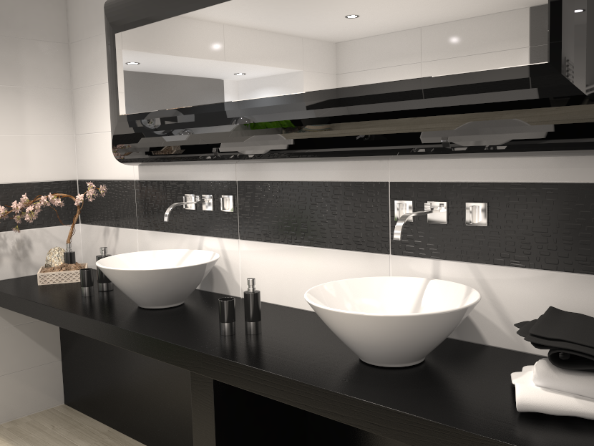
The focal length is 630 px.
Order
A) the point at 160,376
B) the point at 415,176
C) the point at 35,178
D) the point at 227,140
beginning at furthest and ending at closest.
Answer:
the point at 35,178 → the point at 160,376 → the point at 227,140 → the point at 415,176

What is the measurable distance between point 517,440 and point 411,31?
47.7 inches

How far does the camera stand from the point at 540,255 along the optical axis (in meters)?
2.03

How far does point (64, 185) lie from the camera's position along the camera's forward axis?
3.92 meters

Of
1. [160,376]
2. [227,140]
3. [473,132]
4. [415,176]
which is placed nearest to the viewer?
[473,132]

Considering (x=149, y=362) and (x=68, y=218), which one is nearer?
(x=149, y=362)

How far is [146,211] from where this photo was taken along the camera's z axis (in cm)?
350

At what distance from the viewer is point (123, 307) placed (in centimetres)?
289

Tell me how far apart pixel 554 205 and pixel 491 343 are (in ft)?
1.70

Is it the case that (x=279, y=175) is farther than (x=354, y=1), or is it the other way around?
(x=279, y=175)

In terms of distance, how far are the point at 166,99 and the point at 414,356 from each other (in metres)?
1.63

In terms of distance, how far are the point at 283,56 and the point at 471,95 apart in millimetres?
780

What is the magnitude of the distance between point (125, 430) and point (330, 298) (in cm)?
192

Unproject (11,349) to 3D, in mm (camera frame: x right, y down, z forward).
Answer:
(-1683, 747, 3730)

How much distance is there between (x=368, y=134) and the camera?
217 cm

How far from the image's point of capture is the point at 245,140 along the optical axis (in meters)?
2.58

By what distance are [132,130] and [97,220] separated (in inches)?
39.0

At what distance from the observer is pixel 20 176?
3.72 meters

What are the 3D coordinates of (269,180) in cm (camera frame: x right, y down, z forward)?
(-12, -19, 283)

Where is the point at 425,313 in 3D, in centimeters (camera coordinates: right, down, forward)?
(36, 25, 178)

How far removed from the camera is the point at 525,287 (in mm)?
2070

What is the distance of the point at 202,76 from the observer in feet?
8.74
